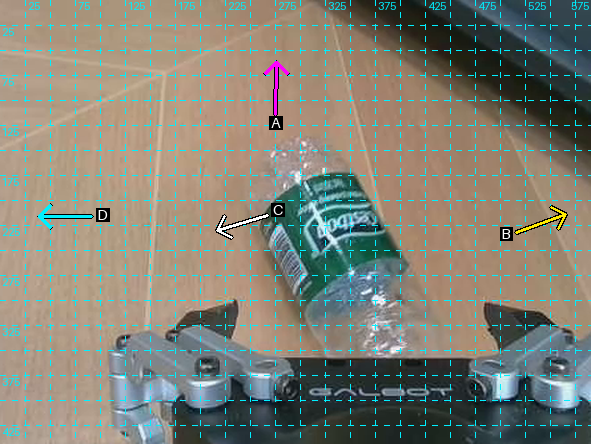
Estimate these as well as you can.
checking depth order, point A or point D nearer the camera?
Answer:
point D
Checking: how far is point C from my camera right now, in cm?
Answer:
29.9
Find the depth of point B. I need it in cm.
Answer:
38.1
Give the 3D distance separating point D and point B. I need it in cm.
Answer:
35.2
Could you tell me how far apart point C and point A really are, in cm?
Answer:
16.7
